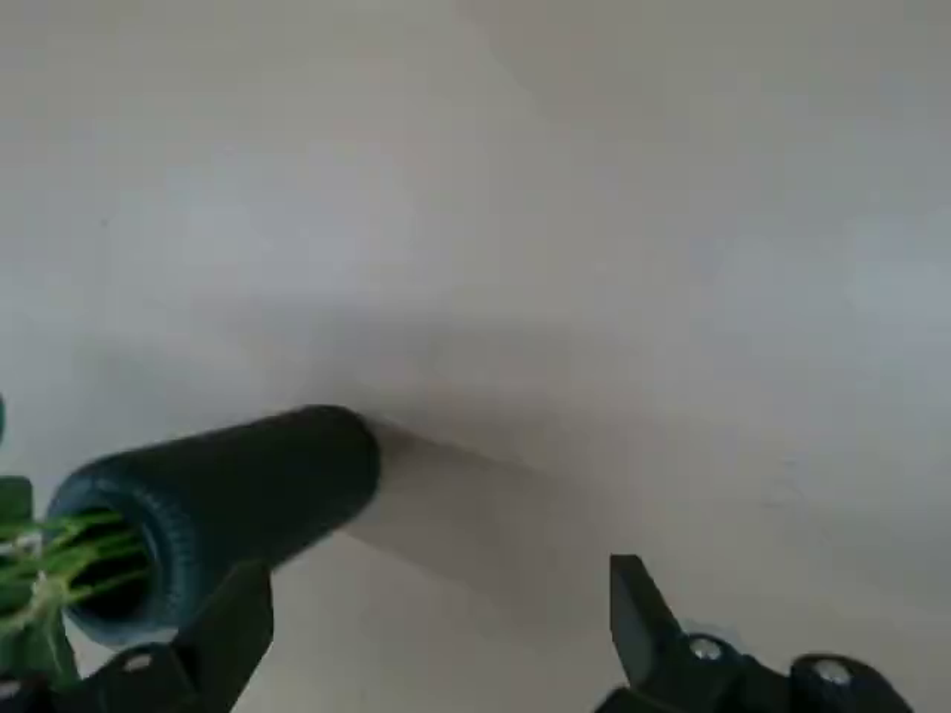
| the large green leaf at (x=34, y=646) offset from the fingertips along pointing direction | 8.5 centimeters |
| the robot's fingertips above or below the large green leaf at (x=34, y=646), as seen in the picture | above |
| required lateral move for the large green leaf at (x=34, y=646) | left |
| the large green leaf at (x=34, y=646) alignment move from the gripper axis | 18.5 centimeters to the left, 8.2 centimeters down |
